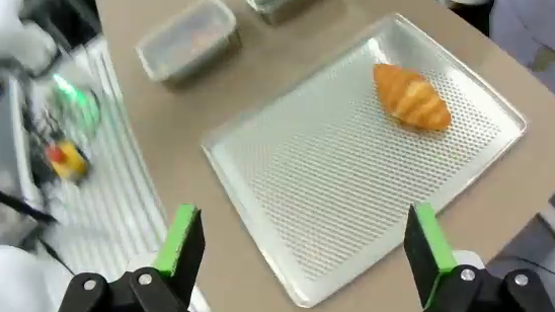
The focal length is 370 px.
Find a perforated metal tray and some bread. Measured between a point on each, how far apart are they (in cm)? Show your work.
Perforated metal tray: at (315, 187), depth: about 50.6 cm
Bread: at (413, 96), depth: about 49.4 cm
Offset in the image plane: about 18.6 cm
Depth offset = 50.6 - 49.4 = 1.2 cm
Distance = sqrt(offset in the image plane^2 + depth offset^2) = sqrt(18.6^2 + 1.2^2) = 18.6 cm
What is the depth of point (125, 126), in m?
0.828
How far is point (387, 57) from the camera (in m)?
0.595
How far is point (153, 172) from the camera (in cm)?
57.8
